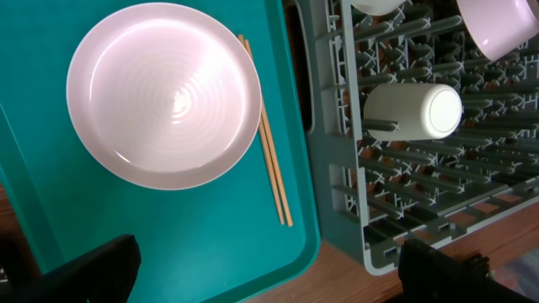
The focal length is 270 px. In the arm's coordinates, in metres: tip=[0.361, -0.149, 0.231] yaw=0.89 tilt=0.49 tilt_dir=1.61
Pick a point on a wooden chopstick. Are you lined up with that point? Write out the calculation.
Wooden chopstick: at (268, 146)
Going straight down, the gripper lands at: (194, 154)
Offset right in the image ≈ 0.090 m
Offset up in the image ≈ 0.007 m
Image right, in the arm's axes = (cos(yaw), sin(yaw)) = (cos(0.89), sin(0.89)) = (0.629, 0.777)
Image up, in the arm's axes = (-sin(yaw), cos(yaw)) = (-0.777, 0.629)
Move = offset right · image right + offset up · image up = 0.090 · (0.629, 0.777) + 0.007 · (-0.777, 0.629) = (0.051, 0.074) m
Target = tip + move = (0.361, -0.149) + (0.051, 0.074) = (0.412, -0.075) m
Distance to move = √(0.051² + 0.074²) = 0.090 m
Lined up (within 0.02 m)? 0.090 ≥ 0.02, so no
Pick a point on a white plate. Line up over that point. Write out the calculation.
White plate: at (165, 96)
Going straight down, the gripper lands at: (194, 154)
Offset right in the image ≈ -0.027 m
Offset up in the image ≈ 0.064 m
Image right, in the arm's axes = (cos(yaw), sin(yaw)) = (cos(0.89), sin(0.89)) = (0.629, 0.777)
Image up, in the arm's axes = (-sin(yaw), cos(yaw)) = (-0.777, 0.629)
Move = offset right · image right + offset up · image up = -0.027 · (0.629, 0.777) + 0.064 · (-0.777, 0.629) = (-0.067, 0.019) m
Target = tip + move = (0.361, -0.149) + (-0.067, 0.019) = (0.294, -0.130) m
Distance to move = √((-0.067)² + 0.019²) = 0.070 m
Lined up before the move (within 0.02 m)? 0.070 ≥ 0.02, so no
